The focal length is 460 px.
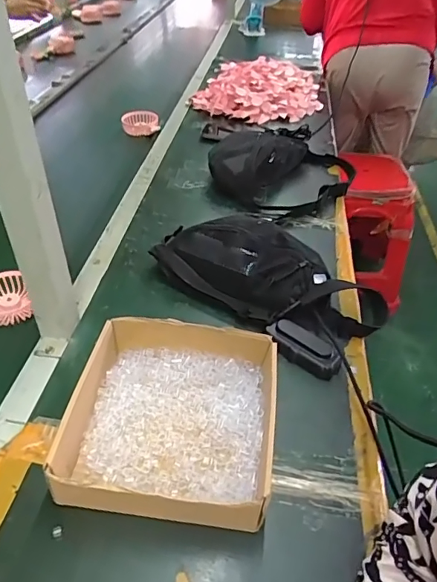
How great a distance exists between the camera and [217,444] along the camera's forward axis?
0.498 meters

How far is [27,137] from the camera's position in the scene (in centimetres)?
44.7

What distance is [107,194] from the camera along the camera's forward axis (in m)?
1.874

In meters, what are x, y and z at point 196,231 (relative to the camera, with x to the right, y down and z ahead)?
(-0.034, -0.093, 0.721)

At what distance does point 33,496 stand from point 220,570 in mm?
197

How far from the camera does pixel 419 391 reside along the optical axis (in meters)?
1.395

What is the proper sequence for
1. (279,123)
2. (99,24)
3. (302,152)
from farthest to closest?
1. (99,24)
2. (279,123)
3. (302,152)

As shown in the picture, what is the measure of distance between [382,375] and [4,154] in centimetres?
125.5

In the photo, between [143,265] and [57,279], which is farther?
[143,265]

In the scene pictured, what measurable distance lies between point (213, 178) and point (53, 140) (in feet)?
2.954

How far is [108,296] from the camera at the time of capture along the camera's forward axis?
2.245 feet

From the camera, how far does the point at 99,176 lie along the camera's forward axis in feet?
5.902

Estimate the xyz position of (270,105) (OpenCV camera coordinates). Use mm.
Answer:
(136, -482, 1193)

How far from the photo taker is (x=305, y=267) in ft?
2.175

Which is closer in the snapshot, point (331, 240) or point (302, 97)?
point (331, 240)

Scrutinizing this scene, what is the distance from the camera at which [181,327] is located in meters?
0.562

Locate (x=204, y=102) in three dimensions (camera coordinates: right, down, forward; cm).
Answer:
(-3.8, -49.2, 120.5)

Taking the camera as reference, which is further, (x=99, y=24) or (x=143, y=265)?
(x=99, y=24)

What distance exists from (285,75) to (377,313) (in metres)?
0.916

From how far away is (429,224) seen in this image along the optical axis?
2007 millimetres

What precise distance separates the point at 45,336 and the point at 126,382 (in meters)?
0.145

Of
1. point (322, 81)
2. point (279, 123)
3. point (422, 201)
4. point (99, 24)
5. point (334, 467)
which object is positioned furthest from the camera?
point (422, 201)

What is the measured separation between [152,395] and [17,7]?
1.571m
